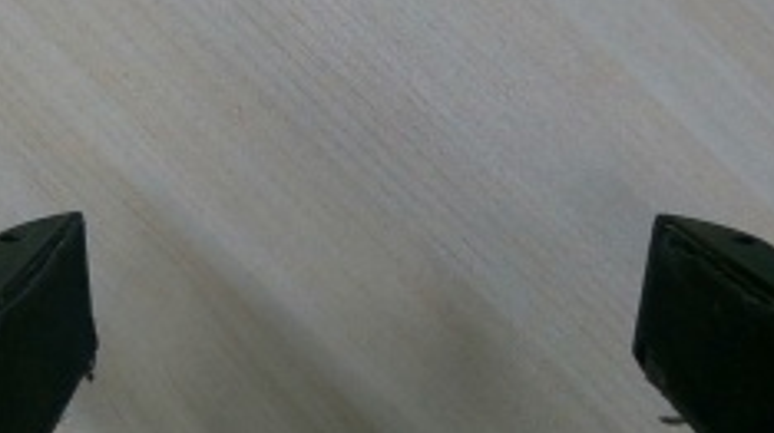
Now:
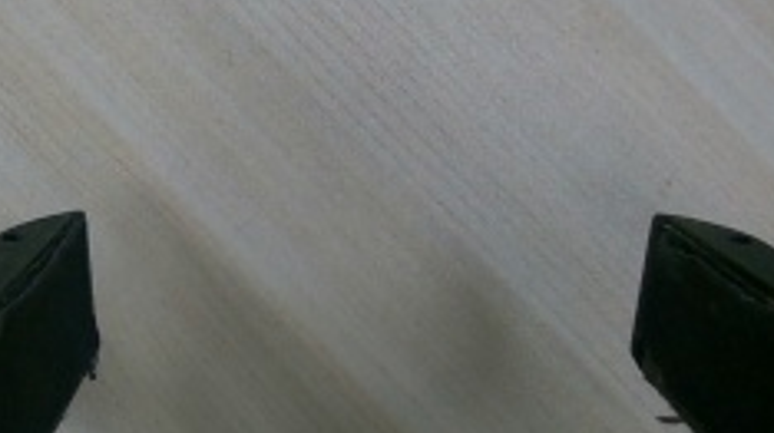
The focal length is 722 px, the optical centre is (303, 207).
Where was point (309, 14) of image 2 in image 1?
[314, 69]
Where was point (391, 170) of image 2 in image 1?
[397, 215]
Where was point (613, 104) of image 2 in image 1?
[609, 147]
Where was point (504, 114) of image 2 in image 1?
[504, 159]
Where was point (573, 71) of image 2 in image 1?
[569, 116]
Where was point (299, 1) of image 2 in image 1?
[305, 56]
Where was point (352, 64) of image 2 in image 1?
[356, 115]
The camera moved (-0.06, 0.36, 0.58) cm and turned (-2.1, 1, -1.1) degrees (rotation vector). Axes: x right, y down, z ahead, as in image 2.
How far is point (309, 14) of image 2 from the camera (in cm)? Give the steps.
Match in image 1: (314, 69)
Lens distortion: small
With the camera's turn undone = (314, 69) rotated by (2.1, -1, 1.1) degrees = (304, 42)
Shift in y = 42 - 14 = 28 px
Pixels from centre = 42 - 207 = -165 px
Depth = (focal length * move down - pixels from centre * move ahead) / shift = (722 * 0.36 - (-165) * 0.58) / 28 = (259.92 - (-95.7)) / 28 = 355.62 / 28 = 12.7 cm
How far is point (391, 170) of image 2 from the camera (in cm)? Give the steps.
Match in image 1: (397, 215)
Lens distortion: small
With the camera's turn undone = (397, 215) rotated by (2.1, -1, 1.1) degrees = (384, 190)
Shift in y = 190 - 170 = 20 px
Pixels from centre = 190 - 207 = -17 px
Depth = (focal length * move down - pixels from centre * move ahead) / shift = (722 * 0.36 - (-17) * 0.58) / 20 = (259.92 - (-9.86)) / 20 = 269.78 / 20 = 13.5 cm
